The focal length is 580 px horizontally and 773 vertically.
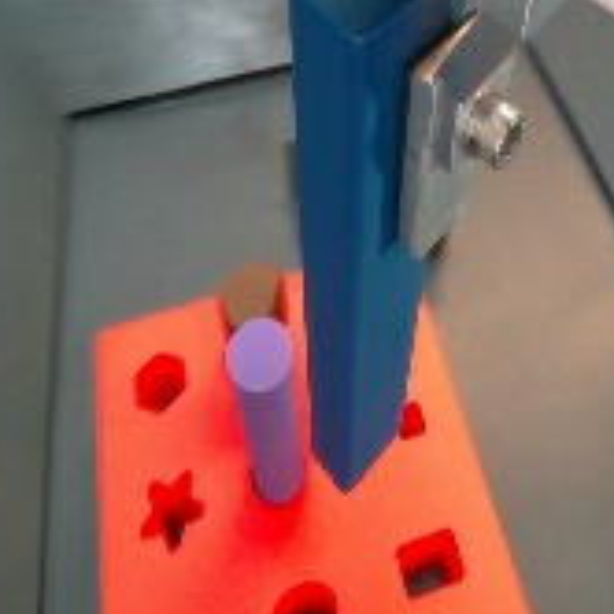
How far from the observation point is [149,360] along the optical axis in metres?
0.410

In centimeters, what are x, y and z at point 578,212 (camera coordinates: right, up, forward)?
(25.1, 6.5, 51.5)

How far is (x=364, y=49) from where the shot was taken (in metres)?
0.108

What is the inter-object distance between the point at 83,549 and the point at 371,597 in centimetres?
20.2

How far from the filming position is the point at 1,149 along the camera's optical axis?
1.696 ft

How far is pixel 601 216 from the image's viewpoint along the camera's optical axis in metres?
0.511

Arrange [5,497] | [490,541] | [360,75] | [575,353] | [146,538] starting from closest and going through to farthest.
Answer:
[360,75] < [490,541] < [146,538] < [5,497] < [575,353]

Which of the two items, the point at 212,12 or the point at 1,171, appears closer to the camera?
the point at 1,171

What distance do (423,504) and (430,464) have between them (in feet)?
0.070

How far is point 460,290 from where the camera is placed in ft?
1.585

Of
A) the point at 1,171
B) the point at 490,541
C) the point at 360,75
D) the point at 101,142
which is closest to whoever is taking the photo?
the point at 360,75

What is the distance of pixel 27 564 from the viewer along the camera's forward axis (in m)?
0.388

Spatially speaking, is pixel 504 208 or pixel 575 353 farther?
pixel 504 208

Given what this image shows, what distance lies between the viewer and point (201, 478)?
0.367 meters

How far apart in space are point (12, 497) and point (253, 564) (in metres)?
0.175

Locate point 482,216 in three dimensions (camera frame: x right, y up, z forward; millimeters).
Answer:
(161, 62, 519)

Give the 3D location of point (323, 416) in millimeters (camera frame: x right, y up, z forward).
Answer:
(6, -28, 196)

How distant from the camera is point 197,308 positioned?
0.426 m

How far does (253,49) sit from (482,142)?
538mm

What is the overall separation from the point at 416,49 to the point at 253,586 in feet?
0.905

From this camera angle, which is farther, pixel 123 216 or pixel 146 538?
pixel 123 216

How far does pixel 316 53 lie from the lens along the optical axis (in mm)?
119

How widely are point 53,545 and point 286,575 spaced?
0.174 meters
